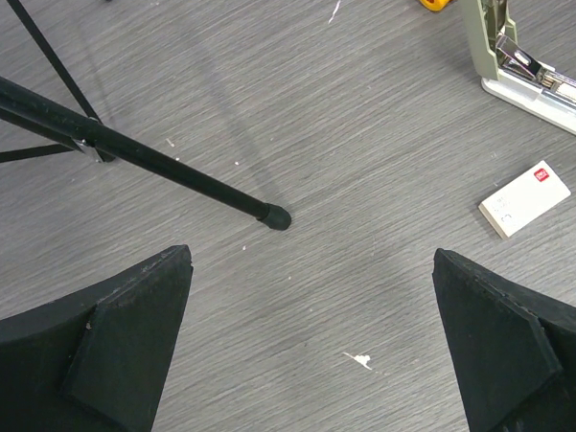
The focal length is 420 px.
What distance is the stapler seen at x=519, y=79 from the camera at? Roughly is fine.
Its depth is about 30 cm.
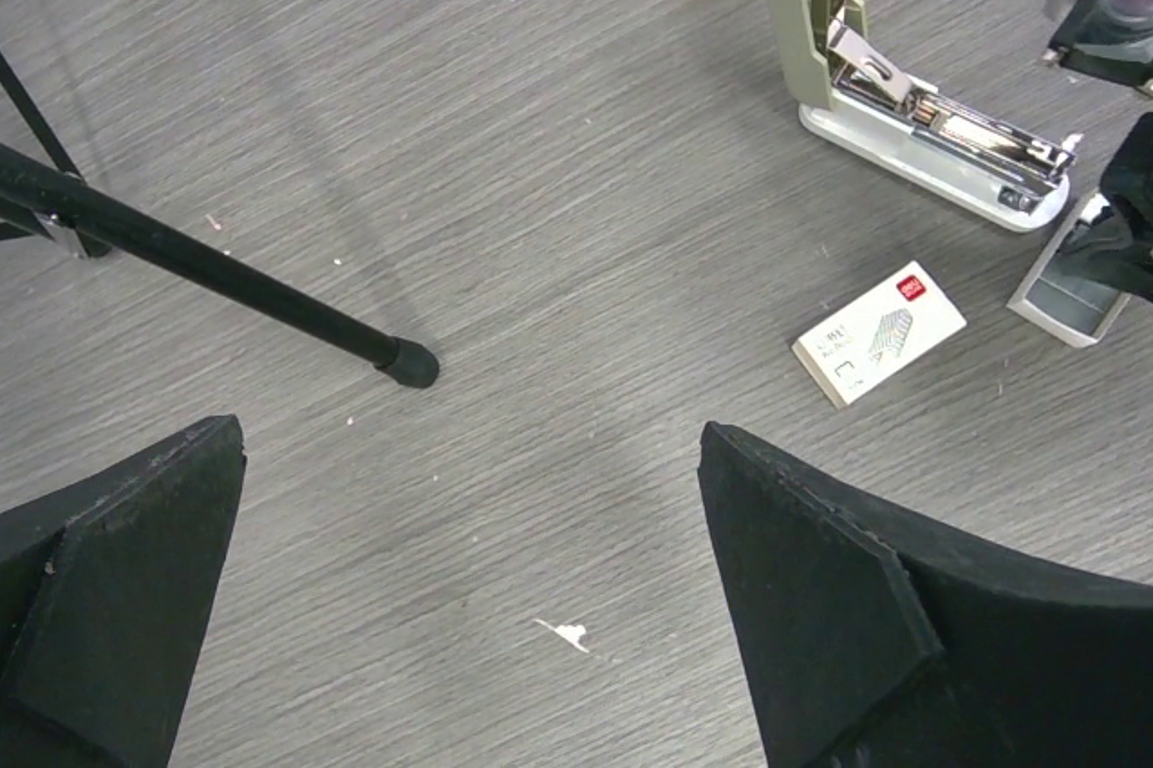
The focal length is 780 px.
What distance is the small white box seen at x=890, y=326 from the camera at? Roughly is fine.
Its depth is about 29 cm.
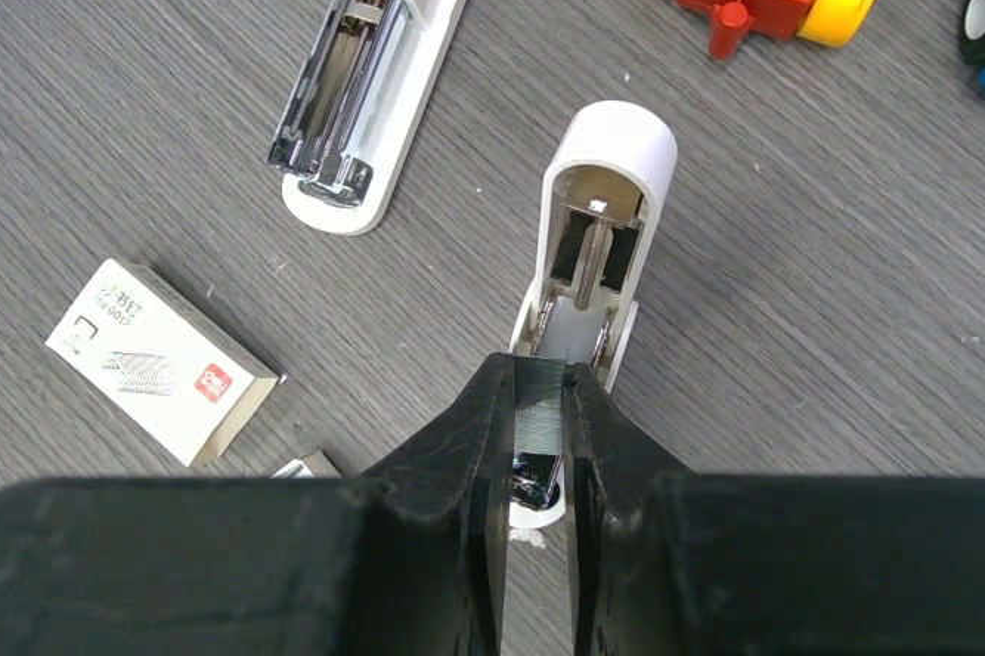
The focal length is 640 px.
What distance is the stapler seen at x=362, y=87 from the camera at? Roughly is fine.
Its depth is about 16 cm.
